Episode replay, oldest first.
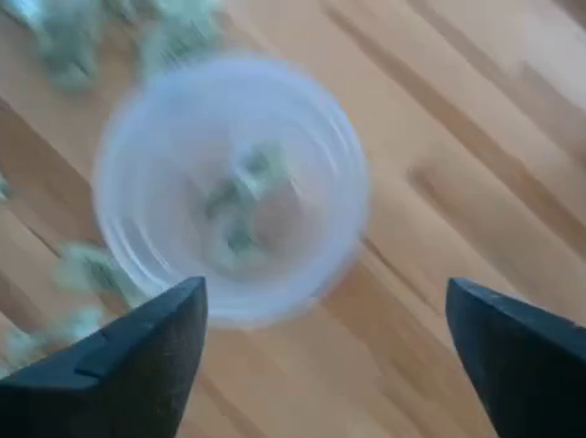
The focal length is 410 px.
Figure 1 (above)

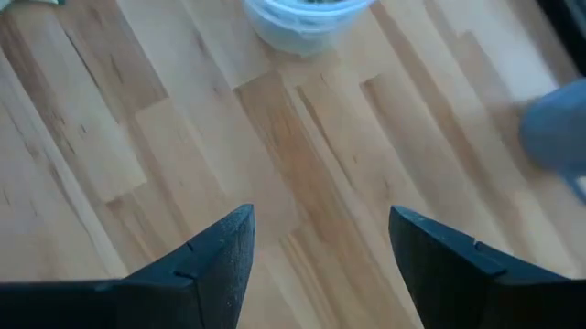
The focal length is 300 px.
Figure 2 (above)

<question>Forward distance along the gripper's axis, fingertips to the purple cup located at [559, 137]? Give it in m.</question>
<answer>0.117</answer>
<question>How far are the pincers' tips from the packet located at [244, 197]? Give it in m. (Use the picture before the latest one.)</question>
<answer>0.139</answer>
